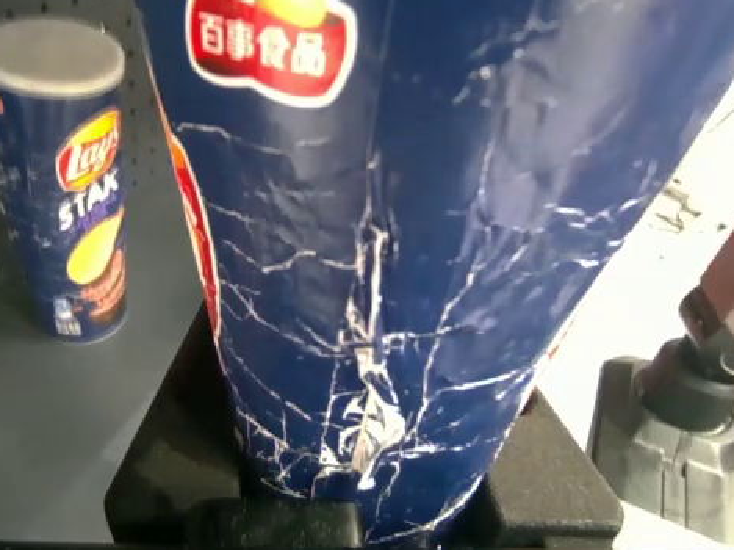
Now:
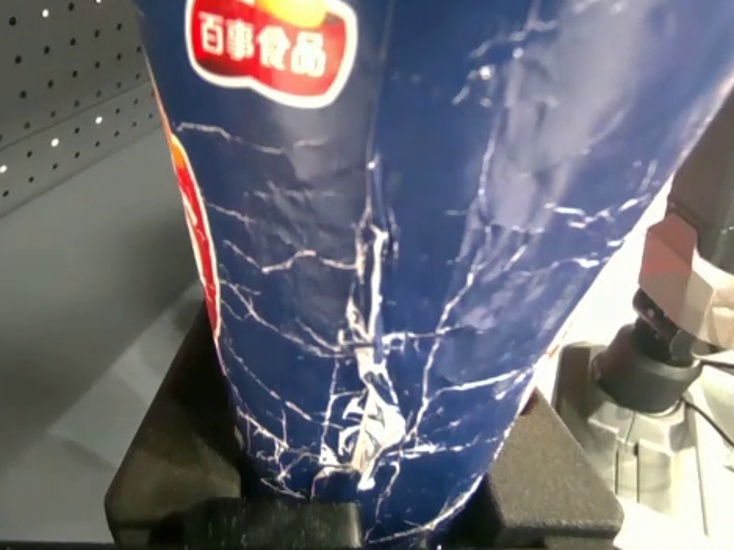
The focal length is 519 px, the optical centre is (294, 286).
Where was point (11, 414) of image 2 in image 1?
[61, 446]
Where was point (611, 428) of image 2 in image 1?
[656, 448]
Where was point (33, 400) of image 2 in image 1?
[80, 432]
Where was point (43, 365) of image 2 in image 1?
[88, 399]
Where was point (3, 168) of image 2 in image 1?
hidden
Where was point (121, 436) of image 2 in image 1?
hidden
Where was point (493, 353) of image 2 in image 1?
on the gripper
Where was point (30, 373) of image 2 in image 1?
[77, 407]
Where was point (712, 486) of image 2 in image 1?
out of view
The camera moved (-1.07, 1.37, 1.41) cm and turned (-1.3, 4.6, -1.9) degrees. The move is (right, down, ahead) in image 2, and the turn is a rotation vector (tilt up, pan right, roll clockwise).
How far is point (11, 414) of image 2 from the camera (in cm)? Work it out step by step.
In image 1: (61, 446)
Lens distortion: small
With the camera's turn undone = (61, 446) rotated by (1.3, -4.6, 1.9) degrees = (5, 431)
Shift in y = 431 − 414 = 17 px
Pixels from centre = 431 − 286 = 145 px
Depth = (focal length × move down − pixels from centre × move ahead) ÷ shift = (519 × 1.37 − 145 × 1.41) ÷ 17 = (711.03 − 204.45) ÷ 17 = 506.58 ÷ 17 = 29.8 cm
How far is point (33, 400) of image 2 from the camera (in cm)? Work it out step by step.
In image 1: (80, 432)
Lens distortion: small
With the camera's turn undone = (80, 432) rotated by (1.3, -4.6, 1.9) degrees = (26, 417)
Shift in y = 417 − 400 = 17 px
Pixels from centre = 417 − 286 = 131 px
Depth = (focal length × move down − pixels from centre × move ahead) ÷ shift = (519 × 1.37 − 131 × 1.41) ÷ 17 = (711.03 − 184.71) ÷ 17 = 526.32 ÷ 17 = 31.0 cm
